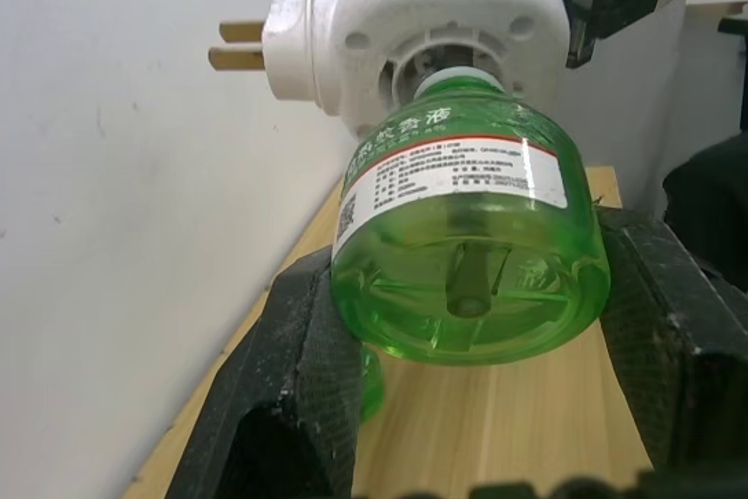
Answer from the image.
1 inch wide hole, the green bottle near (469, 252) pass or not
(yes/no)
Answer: no
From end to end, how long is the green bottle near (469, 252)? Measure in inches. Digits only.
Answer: 2.2
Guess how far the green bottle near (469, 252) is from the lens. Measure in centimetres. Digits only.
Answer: 7.6
